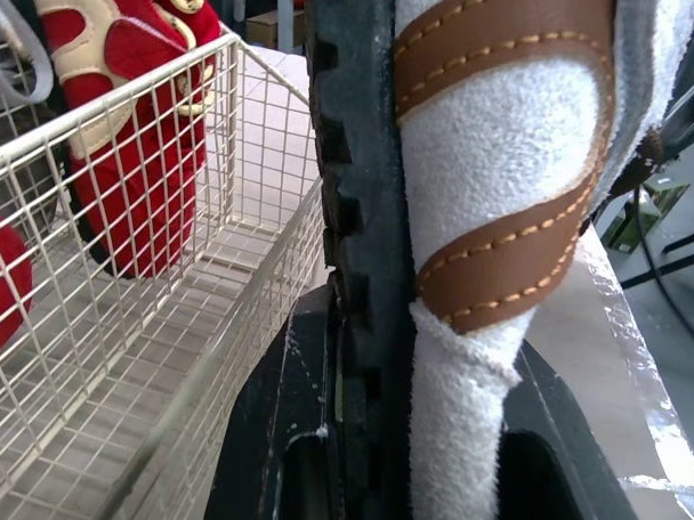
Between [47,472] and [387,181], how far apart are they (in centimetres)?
20.3

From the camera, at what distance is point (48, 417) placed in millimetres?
203

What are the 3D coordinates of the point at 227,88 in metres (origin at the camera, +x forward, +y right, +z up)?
(0.238, -0.063, 0.092)

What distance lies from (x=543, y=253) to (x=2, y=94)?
19.8 cm

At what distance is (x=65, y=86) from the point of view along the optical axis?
0.18 meters

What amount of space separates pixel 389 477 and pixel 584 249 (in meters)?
0.39

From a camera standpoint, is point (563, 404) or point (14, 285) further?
point (14, 285)

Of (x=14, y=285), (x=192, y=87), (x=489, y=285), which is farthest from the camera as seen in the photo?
(x=192, y=87)

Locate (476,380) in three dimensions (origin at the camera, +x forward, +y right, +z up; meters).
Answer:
(0.054, 0.016, -0.014)

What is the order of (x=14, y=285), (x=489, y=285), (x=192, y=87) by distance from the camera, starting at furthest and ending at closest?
(x=192, y=87)
(x=14, y=285)
(x=489, y=285)

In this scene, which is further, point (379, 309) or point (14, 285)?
point (14, 285)

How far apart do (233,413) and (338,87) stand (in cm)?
4.8

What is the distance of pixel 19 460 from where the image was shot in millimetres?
183

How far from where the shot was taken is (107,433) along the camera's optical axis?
19.8cm

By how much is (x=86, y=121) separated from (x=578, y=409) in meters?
0.15

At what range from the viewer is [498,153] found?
0.05 m

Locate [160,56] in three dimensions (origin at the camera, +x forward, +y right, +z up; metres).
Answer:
(0.182, -0.076, 0.083)

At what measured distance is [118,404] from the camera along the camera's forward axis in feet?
0.69

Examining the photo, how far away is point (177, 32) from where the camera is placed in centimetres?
19.2

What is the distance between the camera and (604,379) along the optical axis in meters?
0.28

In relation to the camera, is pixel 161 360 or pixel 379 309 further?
pixel 161 360

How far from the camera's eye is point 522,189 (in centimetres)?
5.2

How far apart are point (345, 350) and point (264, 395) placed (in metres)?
0.01
